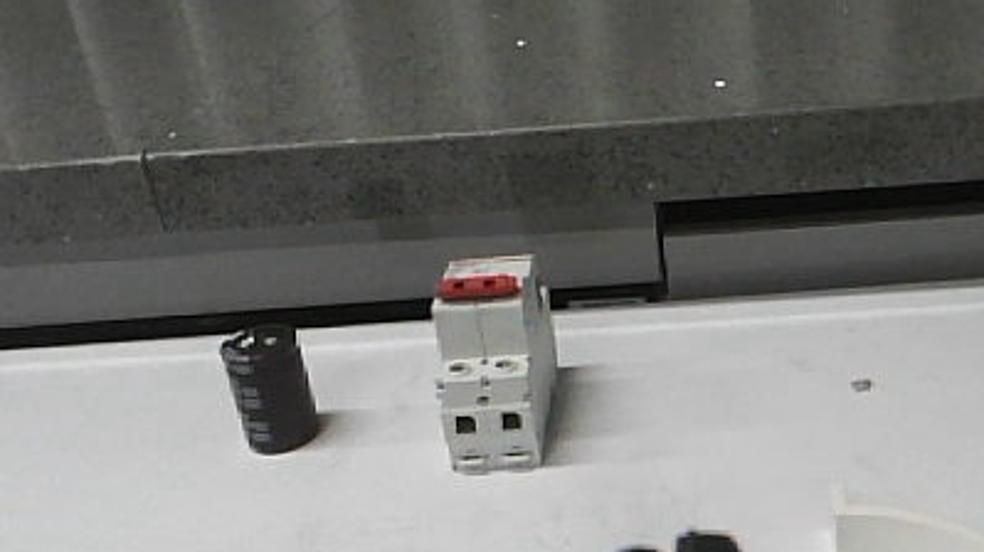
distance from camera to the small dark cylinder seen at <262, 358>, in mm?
481
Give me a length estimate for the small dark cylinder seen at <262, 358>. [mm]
51
